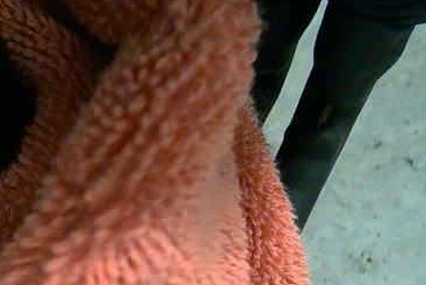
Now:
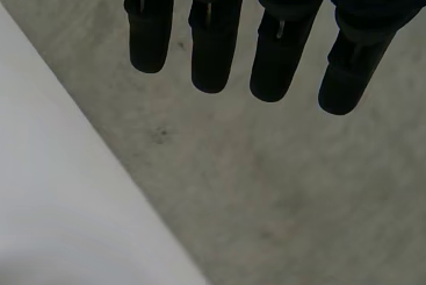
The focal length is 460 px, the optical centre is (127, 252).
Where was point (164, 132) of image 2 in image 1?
[369, 259]
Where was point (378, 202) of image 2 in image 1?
out of view
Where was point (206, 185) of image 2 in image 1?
out of view
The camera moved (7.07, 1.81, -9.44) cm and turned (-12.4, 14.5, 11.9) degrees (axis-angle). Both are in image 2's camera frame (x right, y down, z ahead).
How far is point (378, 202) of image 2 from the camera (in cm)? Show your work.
In image 1: out of view, so can't triangulate
Depth by eye ≈ 57.3 cm
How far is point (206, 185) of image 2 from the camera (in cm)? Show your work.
In image 1: out of view, so can't triangulate
Depth by eye ≈ 64.2 cm
